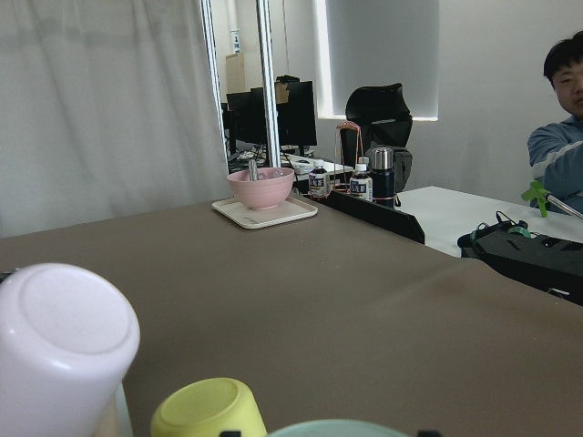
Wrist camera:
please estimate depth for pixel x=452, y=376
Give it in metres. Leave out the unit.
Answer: 0.472
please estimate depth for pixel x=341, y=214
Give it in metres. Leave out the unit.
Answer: 1.115
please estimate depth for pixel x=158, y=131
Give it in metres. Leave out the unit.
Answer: 1.855
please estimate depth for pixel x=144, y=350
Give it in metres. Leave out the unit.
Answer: 0.568
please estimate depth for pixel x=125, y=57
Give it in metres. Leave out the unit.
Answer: 1.749
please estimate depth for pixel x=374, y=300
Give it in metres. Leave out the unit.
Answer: 0.651
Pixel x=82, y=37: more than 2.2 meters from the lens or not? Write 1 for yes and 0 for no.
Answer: 0
